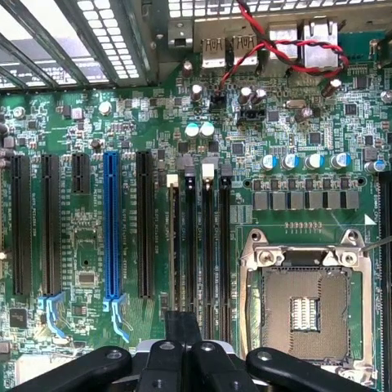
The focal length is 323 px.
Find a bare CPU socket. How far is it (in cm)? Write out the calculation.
Position in the image: (305, 305)
Edge pixels: (240, 305), (372, 307)
Apparent size = sqrt((372 - 240)^2 + (307 - 305)^2) = 132 px
Real size ≈ 7.8 cm
Depth = focal length * real size / apparent size = 323 * 7.8 / 132 = 19.1 cm
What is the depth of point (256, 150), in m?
0.198
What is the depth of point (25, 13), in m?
0.126
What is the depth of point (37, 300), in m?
0.210
